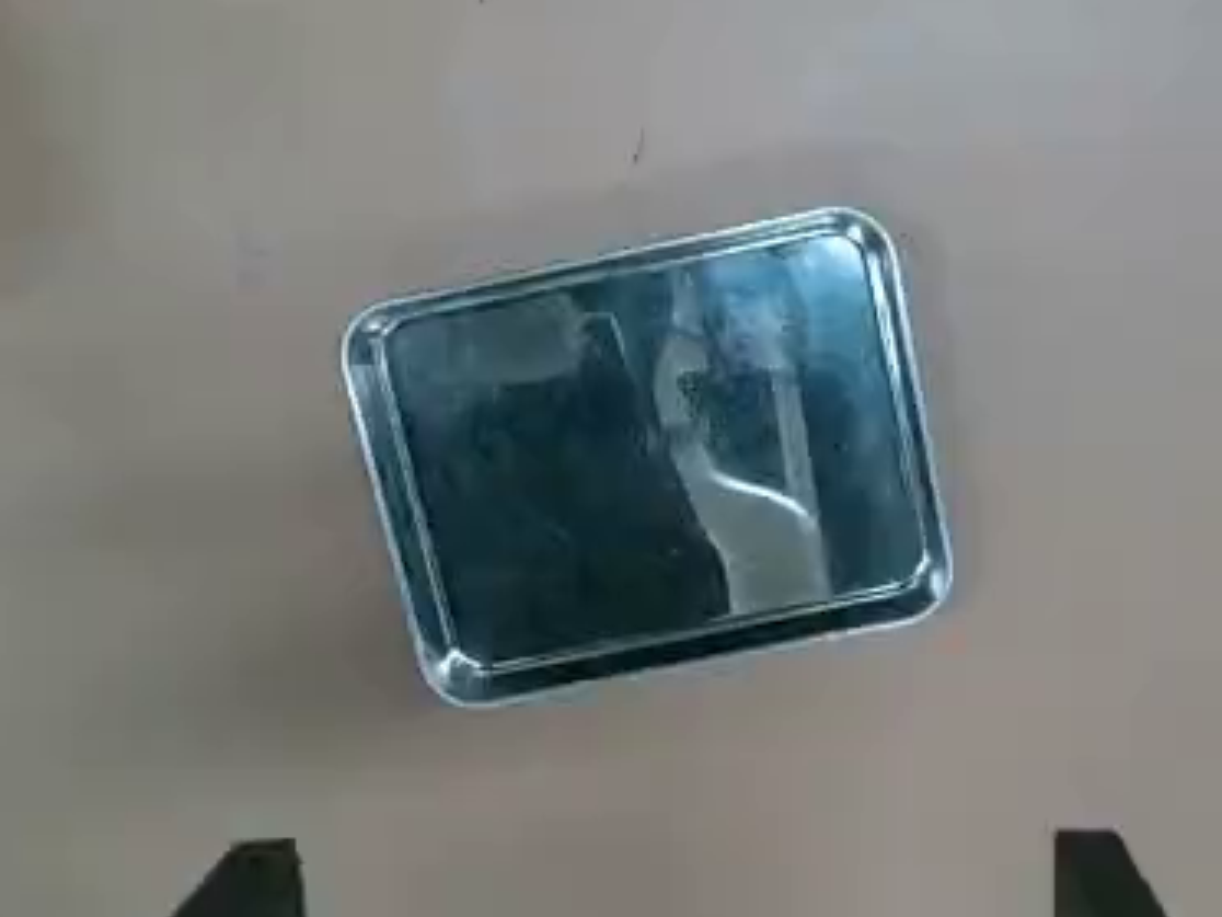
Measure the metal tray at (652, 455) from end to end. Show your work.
Real span ≈ 26.9 cm
Endpoints: (380, 511), (925, 404)
Apparent span = sqrt((925 - 380)^2 + (511 - 404)^2) = 555 px
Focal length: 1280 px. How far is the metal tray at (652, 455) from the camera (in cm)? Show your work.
Distance from the camera = focal length * real span / apparent span = 1280 * 26.9 / 555 = 62.0 cm
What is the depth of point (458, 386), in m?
0.609
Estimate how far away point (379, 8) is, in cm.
59.2
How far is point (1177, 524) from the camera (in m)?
0.628
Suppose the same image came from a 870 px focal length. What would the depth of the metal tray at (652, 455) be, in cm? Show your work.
Distance from the camera = focal length * real span / apparent span = 870 * 26.9 / 555 = 42.2 cm
